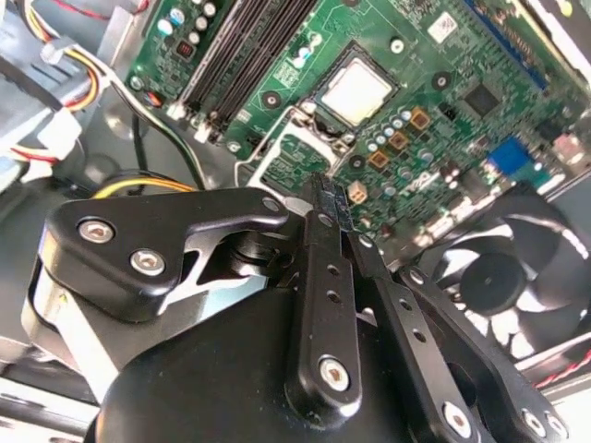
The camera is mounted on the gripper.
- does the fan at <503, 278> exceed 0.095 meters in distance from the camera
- yes
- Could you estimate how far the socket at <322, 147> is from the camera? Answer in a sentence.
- Judging by eye, the socket at <322, 147> is 0.25 meters from the camera.
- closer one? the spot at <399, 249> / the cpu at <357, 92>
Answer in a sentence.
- Between the spot at <399, 249> and the cpu at <357, 92>, the one more in the foreground is the cpu at <357, 92>.
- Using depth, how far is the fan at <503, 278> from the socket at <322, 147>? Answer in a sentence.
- The direct distance between the fan at <503, 278> and the socket at <322, 147> works out to 0.13 meters.
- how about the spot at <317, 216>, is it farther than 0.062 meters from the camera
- yes
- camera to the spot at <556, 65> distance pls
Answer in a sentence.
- The range from the camera to the spot at <556, 65> is 0.16 meters.
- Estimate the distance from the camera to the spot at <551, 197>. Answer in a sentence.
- The picture puts the spot at <551, 197> at a depth of 0.23 meters.
